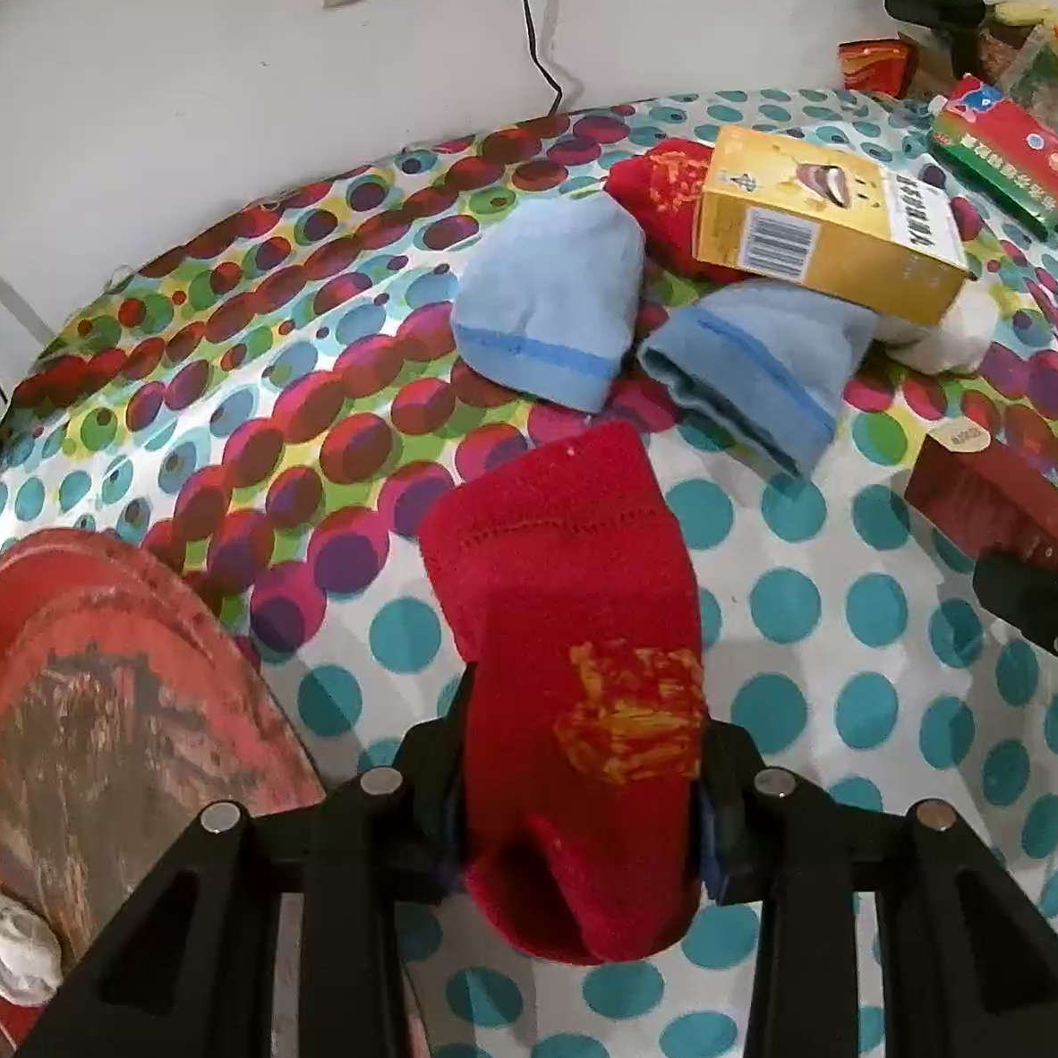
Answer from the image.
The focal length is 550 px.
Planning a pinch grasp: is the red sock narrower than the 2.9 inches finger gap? yes
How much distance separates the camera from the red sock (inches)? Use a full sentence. The camera's distance to the red sock comes out to 3.5 inches.
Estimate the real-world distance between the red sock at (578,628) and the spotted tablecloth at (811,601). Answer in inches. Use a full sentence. The segment joining the red sock and the spotted tablecloth has a length of 4.0 inches.
